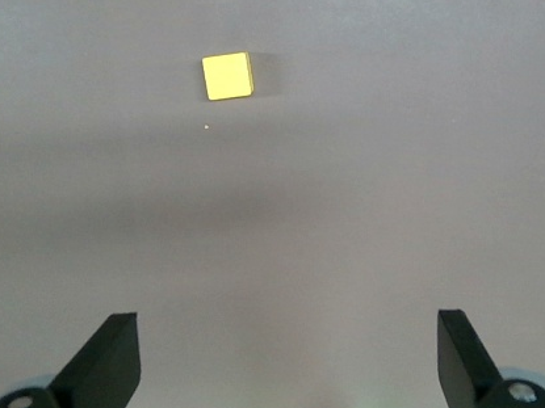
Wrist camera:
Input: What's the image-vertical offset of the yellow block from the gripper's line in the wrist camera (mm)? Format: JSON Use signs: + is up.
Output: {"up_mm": 81}
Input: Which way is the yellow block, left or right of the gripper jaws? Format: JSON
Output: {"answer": "left"}
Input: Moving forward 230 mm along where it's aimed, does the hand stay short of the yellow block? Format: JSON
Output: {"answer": true}
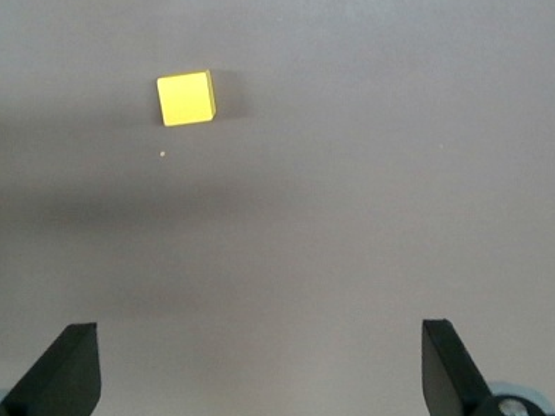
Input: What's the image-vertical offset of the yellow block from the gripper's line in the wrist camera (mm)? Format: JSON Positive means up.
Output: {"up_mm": 51}
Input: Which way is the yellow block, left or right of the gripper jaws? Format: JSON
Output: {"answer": "left"}
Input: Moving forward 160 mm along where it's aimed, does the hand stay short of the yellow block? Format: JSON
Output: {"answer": true}
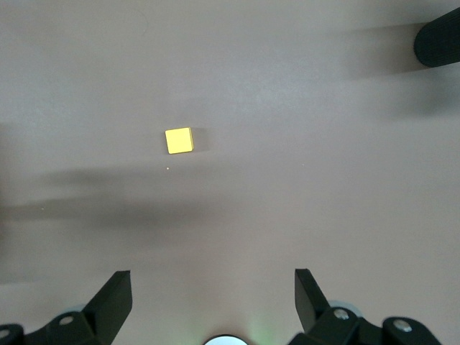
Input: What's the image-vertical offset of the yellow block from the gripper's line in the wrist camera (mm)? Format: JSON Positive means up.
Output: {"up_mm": 80}
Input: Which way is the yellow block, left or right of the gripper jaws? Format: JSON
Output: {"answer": "left"}
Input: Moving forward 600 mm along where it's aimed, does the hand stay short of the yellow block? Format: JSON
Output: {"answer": false}
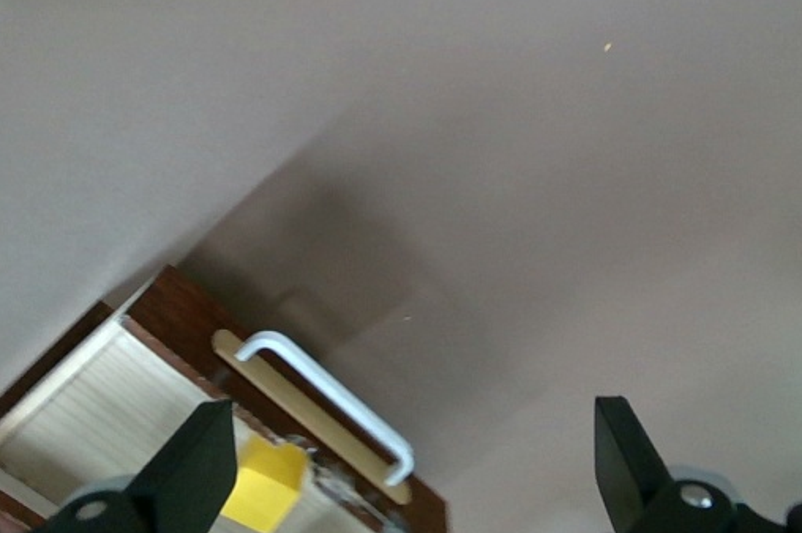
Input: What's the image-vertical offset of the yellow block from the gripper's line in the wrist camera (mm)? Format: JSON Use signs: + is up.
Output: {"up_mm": -189}
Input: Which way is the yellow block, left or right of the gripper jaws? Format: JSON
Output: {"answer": "left"}
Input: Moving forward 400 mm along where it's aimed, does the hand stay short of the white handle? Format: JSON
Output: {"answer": false}
